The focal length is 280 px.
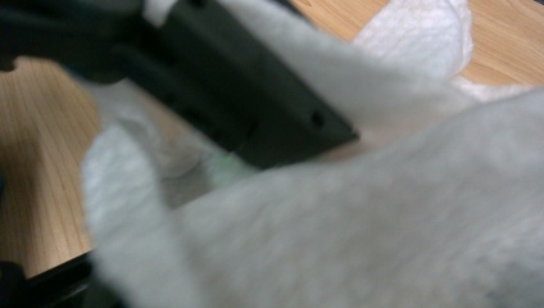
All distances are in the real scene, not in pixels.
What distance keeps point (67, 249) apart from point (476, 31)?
328 mm

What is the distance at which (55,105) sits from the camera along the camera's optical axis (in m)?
0.176

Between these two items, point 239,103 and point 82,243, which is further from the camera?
point 82,243

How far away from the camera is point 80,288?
0.118m

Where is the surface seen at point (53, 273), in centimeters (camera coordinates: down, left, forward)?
(5.2, 9.4, 12.0)

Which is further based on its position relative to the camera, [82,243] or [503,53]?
[503,53]

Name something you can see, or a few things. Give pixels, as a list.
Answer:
- wipe (385, 225)

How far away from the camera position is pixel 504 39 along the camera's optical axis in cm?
23.3

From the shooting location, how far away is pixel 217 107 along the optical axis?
0.048 meters

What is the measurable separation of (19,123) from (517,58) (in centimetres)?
35.4

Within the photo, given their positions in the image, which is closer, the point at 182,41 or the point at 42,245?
the point at 182,41

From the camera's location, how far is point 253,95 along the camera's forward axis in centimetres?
4.6

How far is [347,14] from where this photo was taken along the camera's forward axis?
9.64 inches

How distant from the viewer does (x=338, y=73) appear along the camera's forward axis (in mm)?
46

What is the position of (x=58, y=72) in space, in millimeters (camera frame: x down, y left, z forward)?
(-56, 148, 192)

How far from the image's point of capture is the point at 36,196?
14.2 centimetres
